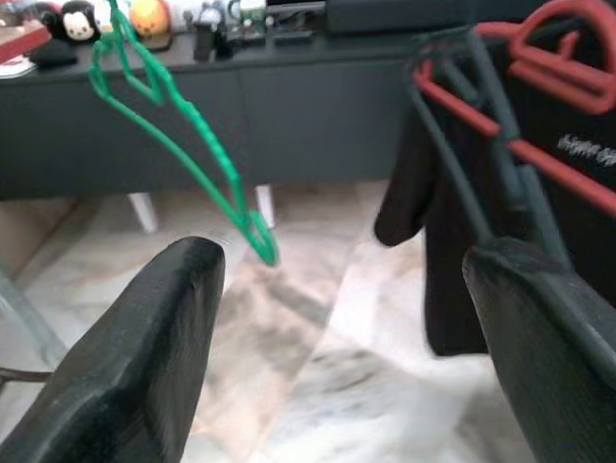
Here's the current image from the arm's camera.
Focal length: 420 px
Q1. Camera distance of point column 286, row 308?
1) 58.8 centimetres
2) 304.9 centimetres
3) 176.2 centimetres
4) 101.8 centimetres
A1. 4

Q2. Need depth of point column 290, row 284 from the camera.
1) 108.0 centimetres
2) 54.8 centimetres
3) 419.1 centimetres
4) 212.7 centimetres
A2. 1

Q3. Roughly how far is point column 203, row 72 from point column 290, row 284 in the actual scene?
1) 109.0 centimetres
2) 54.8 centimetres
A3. 2

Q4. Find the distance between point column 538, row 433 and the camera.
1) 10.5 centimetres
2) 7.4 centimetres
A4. 2

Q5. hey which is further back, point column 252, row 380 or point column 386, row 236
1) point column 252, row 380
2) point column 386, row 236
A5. 1

